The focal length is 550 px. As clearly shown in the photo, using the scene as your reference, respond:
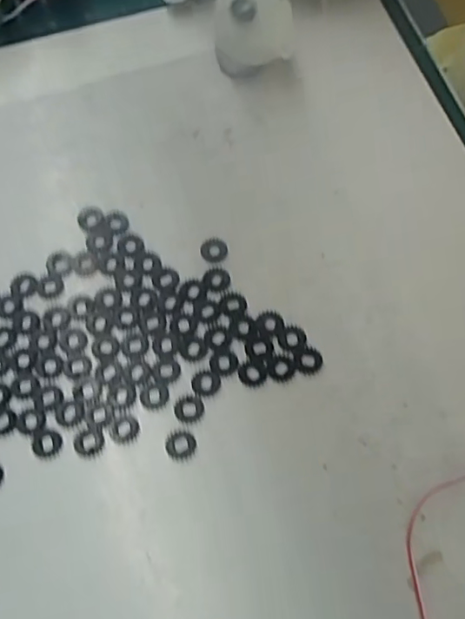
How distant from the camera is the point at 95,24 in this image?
0.892 feet

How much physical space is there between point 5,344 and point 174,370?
6.5cm

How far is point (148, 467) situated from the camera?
18.4cm

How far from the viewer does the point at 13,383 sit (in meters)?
0.20

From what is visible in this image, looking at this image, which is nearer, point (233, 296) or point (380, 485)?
point (380, 485)

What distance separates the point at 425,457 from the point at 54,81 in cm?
22.6

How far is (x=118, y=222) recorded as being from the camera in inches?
8.89

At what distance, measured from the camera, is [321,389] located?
0.650 ft

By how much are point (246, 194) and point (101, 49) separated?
106 millimetres

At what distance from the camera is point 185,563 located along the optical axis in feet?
0.56

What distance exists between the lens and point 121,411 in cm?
19.3

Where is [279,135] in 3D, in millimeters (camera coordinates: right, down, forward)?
(20, -73, 241)

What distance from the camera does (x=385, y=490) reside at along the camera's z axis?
18.3 cm

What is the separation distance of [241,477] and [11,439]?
0.08 metres

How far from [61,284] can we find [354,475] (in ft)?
0.43

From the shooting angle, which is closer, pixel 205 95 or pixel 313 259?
pixel 313 259

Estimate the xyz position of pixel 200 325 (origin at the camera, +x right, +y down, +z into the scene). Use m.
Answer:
(-0.012, 0.007, 0.207)

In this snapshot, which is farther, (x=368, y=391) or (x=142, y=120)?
(x=142, y=120)

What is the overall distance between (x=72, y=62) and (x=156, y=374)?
0.523 feet

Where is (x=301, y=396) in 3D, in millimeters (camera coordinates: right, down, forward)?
(25, 32, 197)

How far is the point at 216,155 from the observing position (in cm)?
24.2

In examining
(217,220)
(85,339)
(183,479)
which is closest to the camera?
(183,479)

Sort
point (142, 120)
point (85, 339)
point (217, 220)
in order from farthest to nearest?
point (142, 120) > point (217, 220) > point (85, 339)
